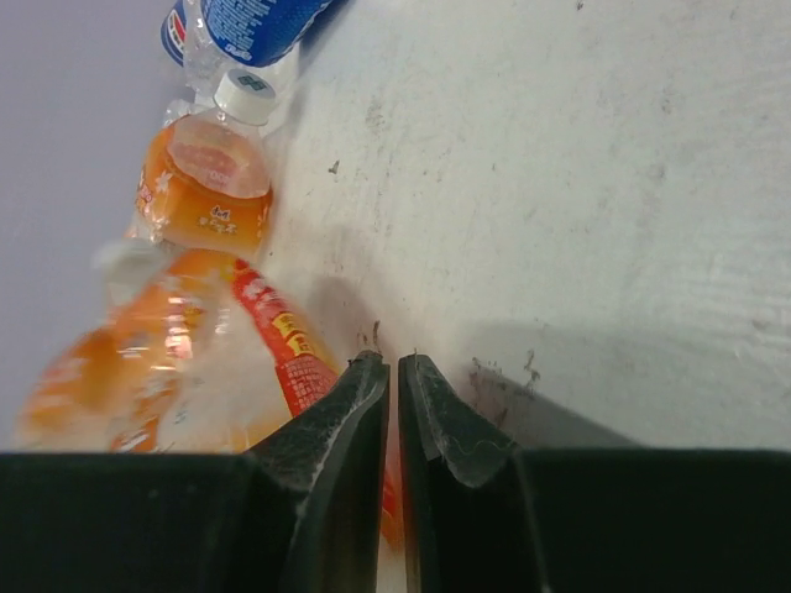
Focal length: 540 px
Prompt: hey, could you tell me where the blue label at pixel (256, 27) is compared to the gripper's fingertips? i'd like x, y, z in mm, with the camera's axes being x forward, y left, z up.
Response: (125, 73, 156)

